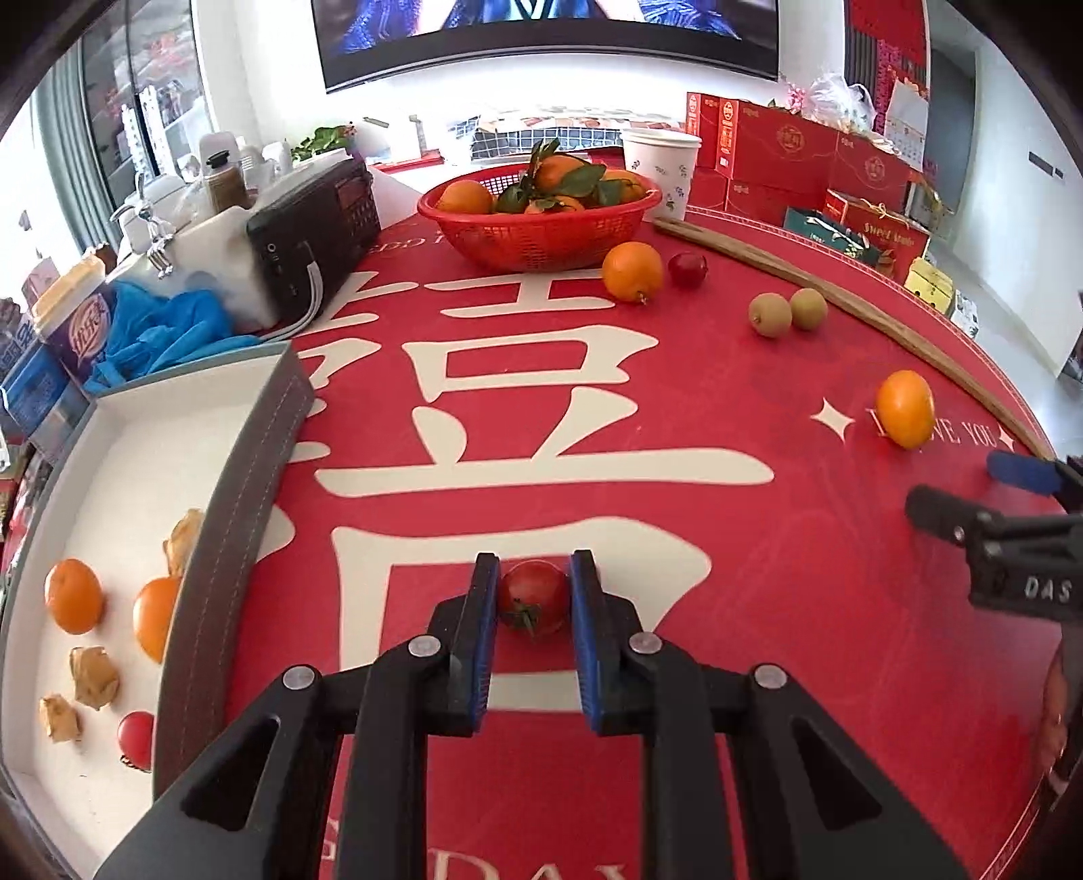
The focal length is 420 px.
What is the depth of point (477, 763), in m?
0.09
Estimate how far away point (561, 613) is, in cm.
10.8
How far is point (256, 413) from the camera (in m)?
0.14
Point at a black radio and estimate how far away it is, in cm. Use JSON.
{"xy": [319, 231], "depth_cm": 22.4}
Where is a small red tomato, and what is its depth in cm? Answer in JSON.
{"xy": [533, 600], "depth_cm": 10.4}
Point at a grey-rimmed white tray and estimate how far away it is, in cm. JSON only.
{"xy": [224, 501], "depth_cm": 11.9}
